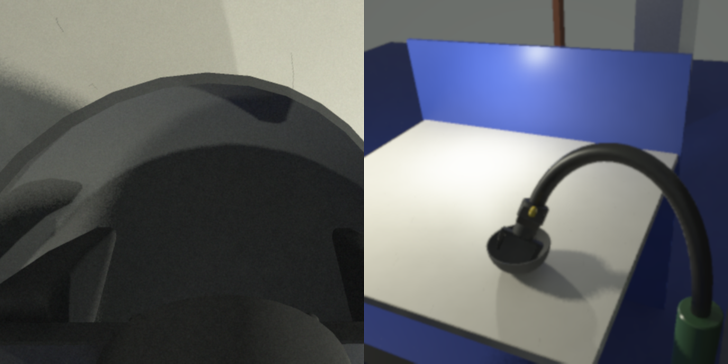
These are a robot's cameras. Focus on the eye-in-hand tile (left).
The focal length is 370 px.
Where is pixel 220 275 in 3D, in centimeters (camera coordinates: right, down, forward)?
(1.8, 4.4, 17.7)

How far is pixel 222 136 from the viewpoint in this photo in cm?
14.8

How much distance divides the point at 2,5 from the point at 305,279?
169 millimetres

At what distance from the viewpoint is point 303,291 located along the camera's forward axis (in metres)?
0.17

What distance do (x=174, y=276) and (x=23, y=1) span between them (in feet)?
0.42

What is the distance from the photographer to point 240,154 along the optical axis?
156 millimetres

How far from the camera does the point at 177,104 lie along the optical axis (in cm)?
12.3

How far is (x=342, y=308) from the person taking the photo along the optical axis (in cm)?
15.9

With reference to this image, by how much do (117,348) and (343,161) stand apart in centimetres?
10.5

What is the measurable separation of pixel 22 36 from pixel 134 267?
4.00 inches

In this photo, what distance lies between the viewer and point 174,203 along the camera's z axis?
0.553 ft

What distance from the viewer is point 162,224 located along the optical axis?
168 mm

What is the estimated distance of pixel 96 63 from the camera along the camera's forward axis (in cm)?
16.1

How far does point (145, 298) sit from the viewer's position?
0.17 metres

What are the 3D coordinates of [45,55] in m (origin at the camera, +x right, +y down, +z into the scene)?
(-0.053, -0.050, 0.156)

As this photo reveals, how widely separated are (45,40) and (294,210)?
0.411 ft

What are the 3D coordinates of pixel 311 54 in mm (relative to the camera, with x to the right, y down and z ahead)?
(68, -67, 189)
